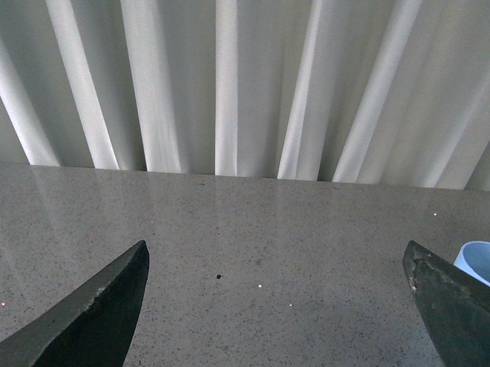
From the wrist camera, does the cup show up left or right of the gripper? -> Right.
Along the gripper's pointing direction, how far is the fingertip plane from the cup? Roughly is fine. Don't use digits. -> Eight inches.
What's the vertical misalignment between the gripper heading and the cup, seen in the wrist cam? Roughly is fine. Don't use digits. -> Seven inches down.
